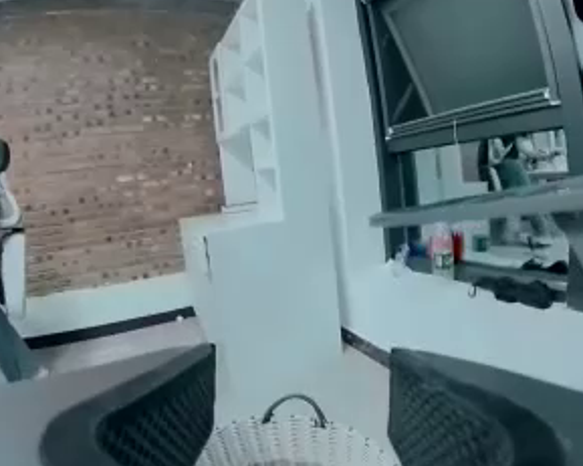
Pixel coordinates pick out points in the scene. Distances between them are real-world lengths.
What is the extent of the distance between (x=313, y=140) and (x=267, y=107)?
0.866 feet

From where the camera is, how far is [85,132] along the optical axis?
1.864 metres

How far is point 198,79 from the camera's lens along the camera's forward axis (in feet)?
7.128

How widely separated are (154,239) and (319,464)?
1.959m

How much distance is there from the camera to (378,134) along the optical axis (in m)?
1.511

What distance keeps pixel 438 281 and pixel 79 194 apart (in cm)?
230.2

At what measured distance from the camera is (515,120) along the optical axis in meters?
0.909

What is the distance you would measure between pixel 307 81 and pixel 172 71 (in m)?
1.347

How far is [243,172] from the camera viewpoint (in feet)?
7.419

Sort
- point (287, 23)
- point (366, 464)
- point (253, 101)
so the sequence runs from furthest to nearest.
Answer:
point (253, 101) → point (287, 23) → point (366, 464)

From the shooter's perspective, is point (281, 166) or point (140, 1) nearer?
point (281, 166)

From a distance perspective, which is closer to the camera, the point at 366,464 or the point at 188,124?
the point at 366,464

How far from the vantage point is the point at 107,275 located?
204.7cm

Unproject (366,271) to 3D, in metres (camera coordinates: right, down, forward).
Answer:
(0.393, 0.206, 1.588)

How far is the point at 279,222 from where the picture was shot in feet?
4.409

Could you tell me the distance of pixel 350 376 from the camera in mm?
1388

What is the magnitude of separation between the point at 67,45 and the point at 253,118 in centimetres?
164.8

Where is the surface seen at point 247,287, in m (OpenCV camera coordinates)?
(-0.191, 0.236, 1.305)

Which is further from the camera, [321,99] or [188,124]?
[188,124]

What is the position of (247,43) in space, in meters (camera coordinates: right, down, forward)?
(-0.246, -1.024, 1.462)

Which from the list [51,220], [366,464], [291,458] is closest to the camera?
[366,464]

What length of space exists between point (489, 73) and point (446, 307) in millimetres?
1059

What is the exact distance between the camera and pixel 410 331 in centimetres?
121.2
